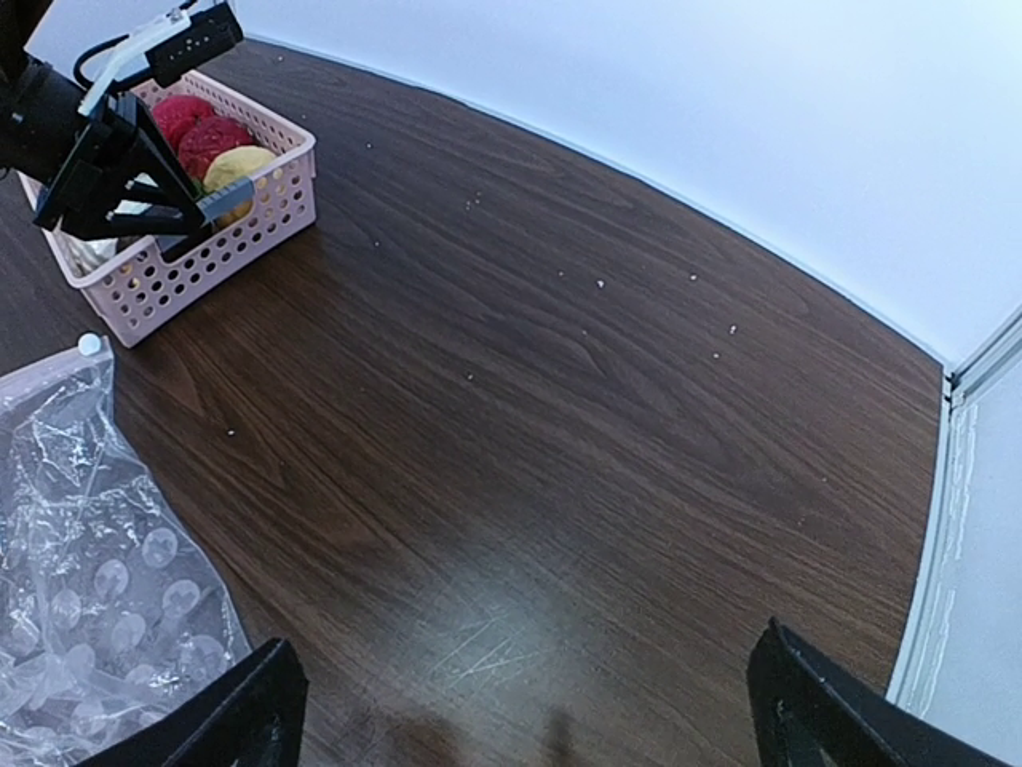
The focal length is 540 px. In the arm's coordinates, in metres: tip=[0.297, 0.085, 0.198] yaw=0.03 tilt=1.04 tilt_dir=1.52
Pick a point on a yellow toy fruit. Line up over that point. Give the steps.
Yellow toy fruit: at (243, 160)
Spot straight below the gripper: (480, 701)
Offset right in the picture ~ -0.202 m
Offset up in the picture ~ 0.341 m
Picture right, in the arm's axes = (cos(yaw), sin(yaw)) = (cos(0.03), sin(0.03)) = (1.000, 0.030)
Picture up, in the arm's axes = (-sin(yaw), cos(yaw)) = (-0.030, 1.000)
Move = offset right * picture right + offset up * picture up = -0.202 * (1.000, 0.030) + 0.341 * (-0.030, 1.000) = (-0.212, 0.335) m
New position = tip + move = (0.297, 0.085) + (-0.212, 0.335) = (0.085, 0.420) m
Length of the move = sqrt((-0.212)**2 + 0.335**2) = 0.396 m
Lined up already (within 0.02 m)? 0.396 >= 0.02, so no
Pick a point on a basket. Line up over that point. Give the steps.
Basket: at (136, 291)
Spot straight below the gripper: (480, 701)
Offset right in the picture ~ -0.252 m
Offset up in the picture ~ 0.224 m
Picture right, in the arm's axes = (cos(yaw), sin(yaw)) = (cos(0.03), sin(0.03)) = (1.000, 0.030)
Picture up, in the arm's axes = (-sin(yaw), cos(yaw)) = (-0.030, 1.000)
Move = offset right * picture right + offset up * picture up = -0.252 * (1.000, 0.030) + 0.224 * (-0.030, 1.000) = (-0.259, 0.216) m
New position = tip + move = (0.297, 0.085) + (-0.259, 0.216) = (0.038, 0.301) m
Length of the move = sqrt((-0.259)**2 + 0.216**2) = 0.337 m
Lined up already (within 0.02 m)? 0.337 >= 0.02, so no
